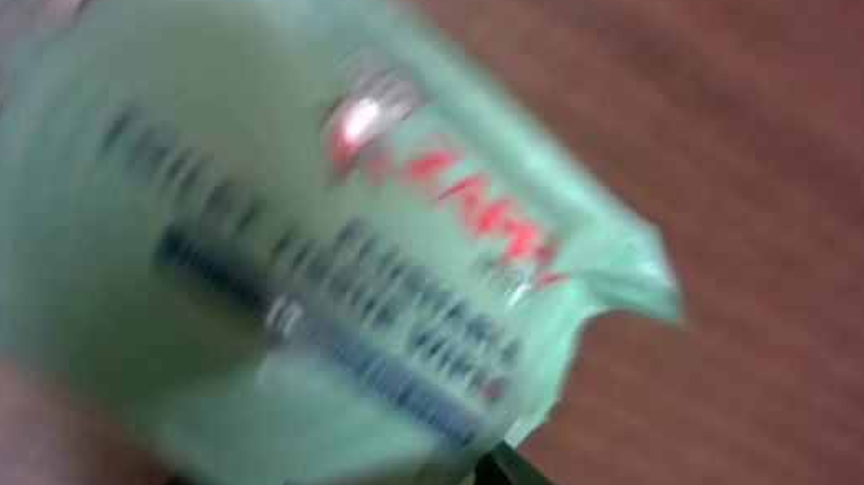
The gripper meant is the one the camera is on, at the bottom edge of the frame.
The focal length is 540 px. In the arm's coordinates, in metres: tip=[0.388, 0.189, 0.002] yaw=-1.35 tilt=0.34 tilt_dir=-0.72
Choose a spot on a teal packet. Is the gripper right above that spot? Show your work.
Teal packet: at (197, 190)
Spot straight below the gripper: (341, 441)
Gap right in the picture ≈ -0.023 m
Gap up in the picture ≈ 0.048 m
Picture right, in the arm's axes = (cos(yaw), sin(yaw)) = (cos(-1.35), sin(-1.35)) = (0.219, -0.976)
Picture up, in the arm's axes = (-sin(yaw), cos(yaw)) = (0.976, 0.219)
Move = gap right · picture right + gap up · picture up = -0.023 · (0.219, -0.976) + 0.048 · (0.976, 0.219) = (0.042, 0.033) m
Target = tip + move = (0.388, 0.189) + (0.042, 0.033) = (0.430, 0.222) m
Length of the move = √(0.042² + 0.033²) = 0.053 m
Lined up (within 0.02 m)? 0.053 ≥ 0.02, so no
